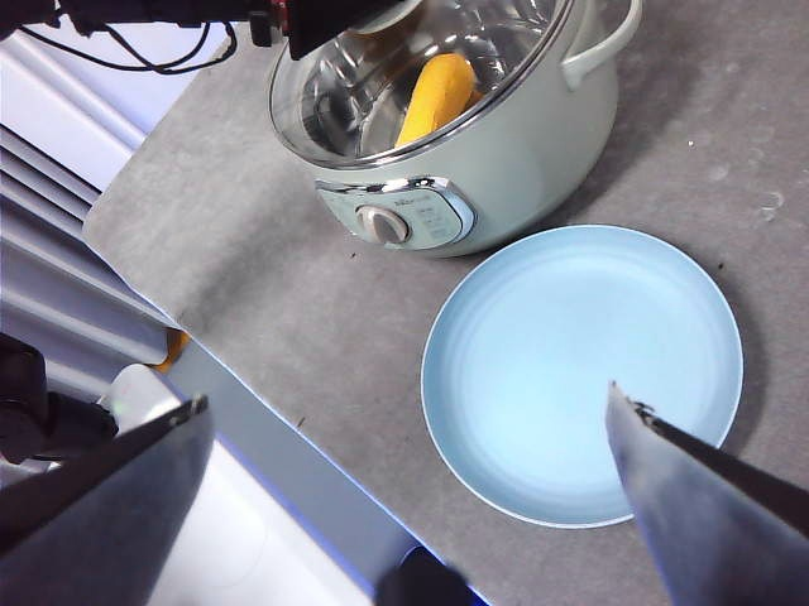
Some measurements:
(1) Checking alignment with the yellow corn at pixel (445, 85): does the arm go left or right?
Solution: Right, I think.
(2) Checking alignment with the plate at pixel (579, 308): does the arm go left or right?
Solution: Right, I think.
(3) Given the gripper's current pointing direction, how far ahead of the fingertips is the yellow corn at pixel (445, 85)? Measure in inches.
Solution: 14.1 inches in the pointing direction.
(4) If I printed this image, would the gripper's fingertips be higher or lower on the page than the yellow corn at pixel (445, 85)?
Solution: In the image, the gripper's fingertips appear lower than the yellow corn at pixel (445, 85).
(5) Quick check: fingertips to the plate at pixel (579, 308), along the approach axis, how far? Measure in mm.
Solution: About 249 millimeters, forward only.
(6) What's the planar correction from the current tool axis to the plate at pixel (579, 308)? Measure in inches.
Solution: In the gripper frame, pointing the fingers straight at the plate at pixel (579, 308) calls for a shift of 4.5 inches right and 2.9 inches down.
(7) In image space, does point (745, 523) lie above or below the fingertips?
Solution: In the photo, point (745, 523) is below the fingertips.
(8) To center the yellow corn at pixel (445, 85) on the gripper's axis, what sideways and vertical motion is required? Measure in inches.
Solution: The gripper should go 1.0 inches right and 2.7 inches up.
